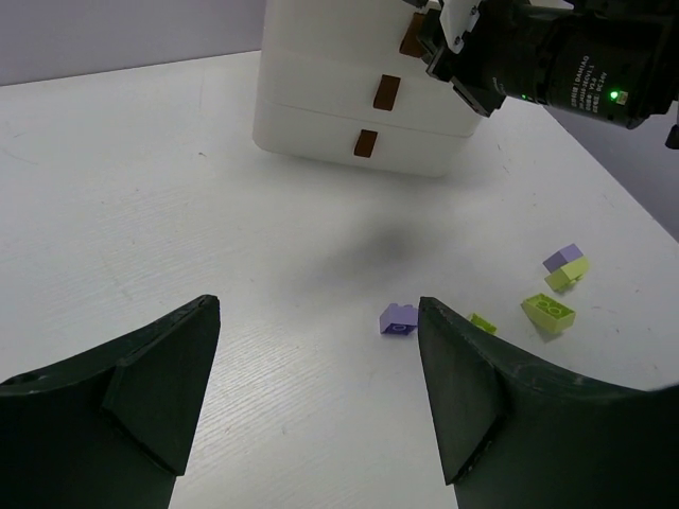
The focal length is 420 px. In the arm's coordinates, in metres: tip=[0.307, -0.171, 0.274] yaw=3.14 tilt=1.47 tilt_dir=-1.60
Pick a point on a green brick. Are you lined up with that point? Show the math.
Green brick: at (547, 313)
Going straight down, the gripper lands at: (255, 437)
Offset right in the picture ≈ 0.317 m
Offset up in the picture ≈ 0.144 m
Picture right, in the arm's axes = (cos(yaw), sin(yaw)) = (cos(3.14), sin(3.14)) = (-1.000, 0.002)
Picture up, in the arm's axes = (-sin(yaw), cos(yaw)) = (-0.002, -1.000)
Move = offset right × picture right + offset up × picture up = 0.317 × (-1.000, 0.002) + 0.144 × (-0.002, -1.000) = (-0.317, -0.143) m
Goal = tip + move = (0.307, -0.171) + (-0.317, -0.143) = (-0.010, -0.314) m
Distance to move = √((-0.317)² + (-0.143)²) = 0.348 m
Lined up (within 0.02 m)? 0.348 ≥ 0.02, so no
